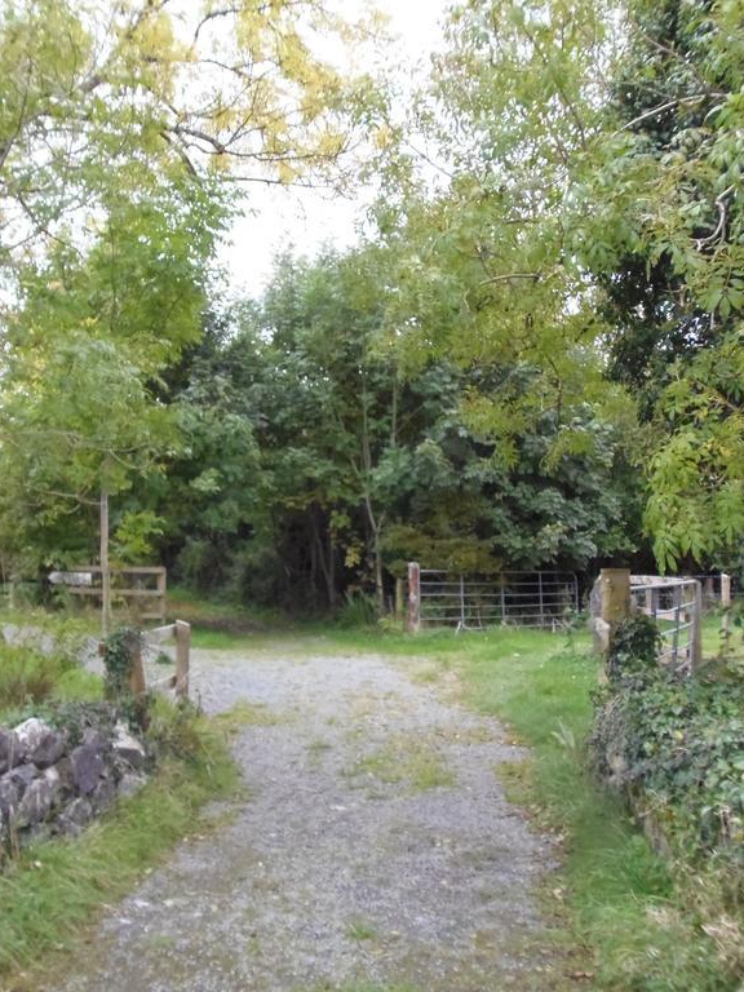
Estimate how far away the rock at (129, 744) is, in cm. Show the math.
Opposite edges: (114, 728), (147, 765)
Actual size ~ 33.7 cm
Size in the image = sqrt((147 - 114)**2 + (765 - 728)**2) = 50 px
Focal length ~ 940 px
Distance from the camera = focal length * actual size / size in the image = 940 * 33.7 / 50 = 633.6 cm
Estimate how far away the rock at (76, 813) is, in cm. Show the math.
Opposite edges: (56, 833), (91, 802)
Actual size ~ 26.9 cm
Size in the image = sqrt((91 - 56)**2 + (833 - 802)**2) = 47 px
Distance from the camera = focal length * actual size / size in the image = 940 * 26.9 / 47 = 538.0 cm
